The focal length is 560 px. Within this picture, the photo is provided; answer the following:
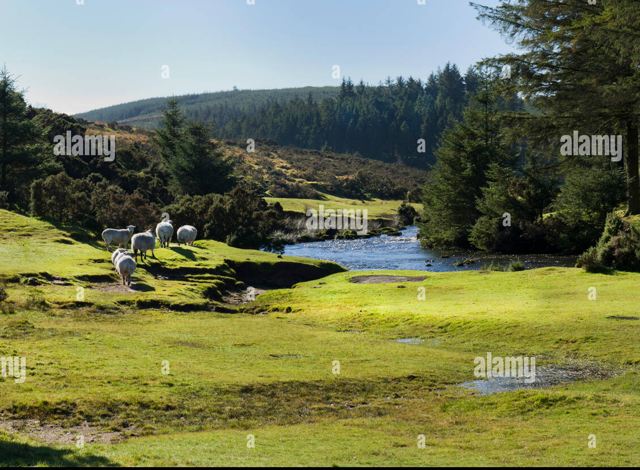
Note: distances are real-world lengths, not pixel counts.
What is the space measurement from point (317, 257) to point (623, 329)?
36329 millimetres

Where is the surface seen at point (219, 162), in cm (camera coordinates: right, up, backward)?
(-1378, 997, -7781)

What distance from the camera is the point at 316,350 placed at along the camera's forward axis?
20365mm

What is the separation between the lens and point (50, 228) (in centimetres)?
4207

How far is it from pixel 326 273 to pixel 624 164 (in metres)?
41.8

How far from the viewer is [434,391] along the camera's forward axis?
16.2 meters

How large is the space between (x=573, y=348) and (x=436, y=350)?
4796 millimetres

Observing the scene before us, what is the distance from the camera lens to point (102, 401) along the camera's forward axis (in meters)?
13.7

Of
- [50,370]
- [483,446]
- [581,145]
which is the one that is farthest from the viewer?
[581,145]

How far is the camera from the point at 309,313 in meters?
29.0

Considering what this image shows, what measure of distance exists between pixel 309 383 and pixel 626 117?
39.3m

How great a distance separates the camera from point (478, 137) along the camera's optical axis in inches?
2556

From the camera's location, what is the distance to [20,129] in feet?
179

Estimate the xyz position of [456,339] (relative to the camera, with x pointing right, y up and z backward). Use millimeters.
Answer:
(5559, -4238, -22648)

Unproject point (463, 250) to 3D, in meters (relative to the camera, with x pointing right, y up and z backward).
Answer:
(15.51, -1.72, -60.10)

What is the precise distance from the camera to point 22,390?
1386cm

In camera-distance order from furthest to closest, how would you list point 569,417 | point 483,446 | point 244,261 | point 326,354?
point 244,261 > point 326,354 > point 569,417 > point 483,446

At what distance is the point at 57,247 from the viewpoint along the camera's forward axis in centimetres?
3667

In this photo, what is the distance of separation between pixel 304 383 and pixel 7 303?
1283 centimetres

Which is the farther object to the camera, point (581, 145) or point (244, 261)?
point (581, 145)

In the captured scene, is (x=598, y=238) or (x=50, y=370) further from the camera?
(x=598, y=238)

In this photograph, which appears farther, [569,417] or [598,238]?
[598,238]

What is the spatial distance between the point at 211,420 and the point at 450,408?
243 inches
